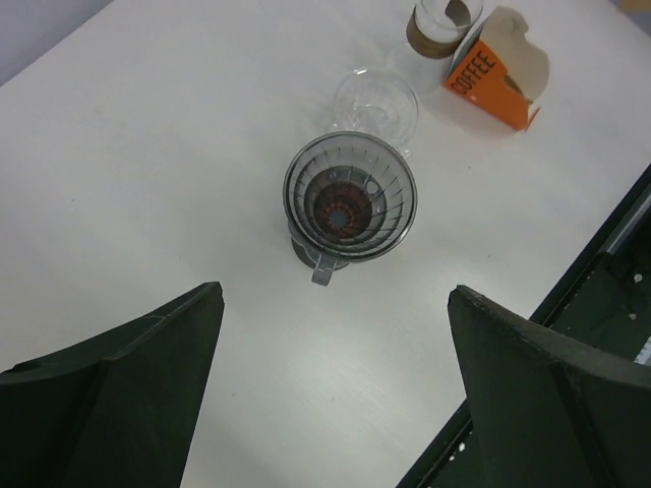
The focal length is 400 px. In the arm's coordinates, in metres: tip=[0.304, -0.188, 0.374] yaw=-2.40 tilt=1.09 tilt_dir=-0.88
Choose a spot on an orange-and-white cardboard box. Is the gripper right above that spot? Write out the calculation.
Orange-and-white cardboard box: at (500, 71)
Spot straight below the gripper: (306, 320)
Error right in the picture ≈ 0.222 m
Error up in the picture ≈ 0.286 m
Picture right, in the arm's axes = (cos(yaw), sin(yaw)) = (cos(-2.40), sin(-2.40)) = (-0.737, -0.675)
Picture up, in the arm's axes = (-sin(yaw), cos(yaw)) = (0.675, -0.737)
Move = error right × picture right + error up × picture up = 0.222 × (-0.737, -0.675) + 0.286 × (0.675, -0.737) = (0.029, -0.361) m
Goal = tip + move = (0.304, -0.188) + (0.029, -0.361) = (0.333, -0.549) m
Distance to move = √(0.029² + (-0.361)²) = 0.362 m
Lined up (within 0.02 m)? 0.362 ≥ 0.02, so no
